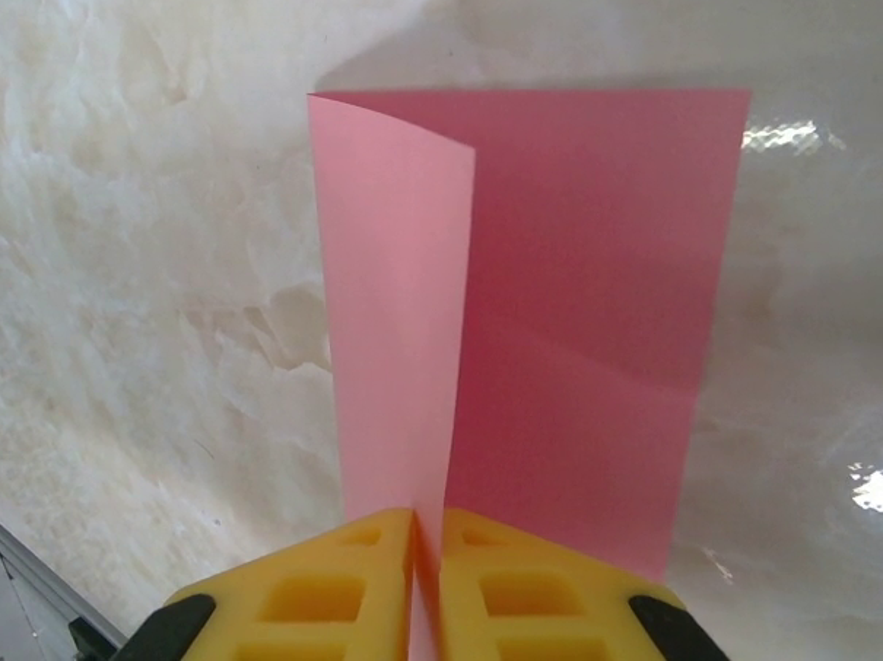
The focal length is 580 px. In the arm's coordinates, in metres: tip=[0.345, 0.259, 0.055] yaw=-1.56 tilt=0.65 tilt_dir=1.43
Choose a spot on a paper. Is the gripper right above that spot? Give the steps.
Paper: pixel (600, 193)
Where the gripper would land: (541, 423)
Gap right in the picture: about 0.009 m
Gap up in the picture: about 0.051 m
Picture right, in the arm's axes = (cos(yaw), sin(yaw)) = (cos(-1.56), sin(-1.56)) = (0.011, -1.000)
Picture up, in the arm's axes = (-sin(yaw), cos(yaw)) = (1.000, 0.011)
Move = gap right * picture right + gap up * picture up = 0.009 * (0.011, -1.000) + 0.051 * (1.000, 0.011) = (0.051, -0.008) m
Target = tip + move = (0.345, 0.259) + (0.051, -0.008) = (0.396, 0.251) m
Length of the move = sqrt(0.051^2 + (-0.008)^2) = 0.052 m
Lined up (within 0.02 m)? 0.052 >= 0.02, so no
